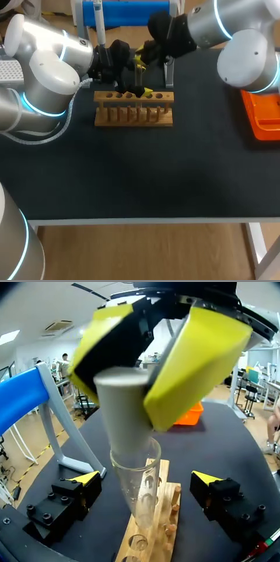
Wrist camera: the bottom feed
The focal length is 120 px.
1. Estimate how far from the lens pixel (216, 451) is. [cm] Digits only.
29.9
2. How far does the camera sit from pixel (56, 418) in cm? Digits only.
243.9
3. Guess how far pixel (58, 429) is from the lens. [cm] Digits only.
199.8
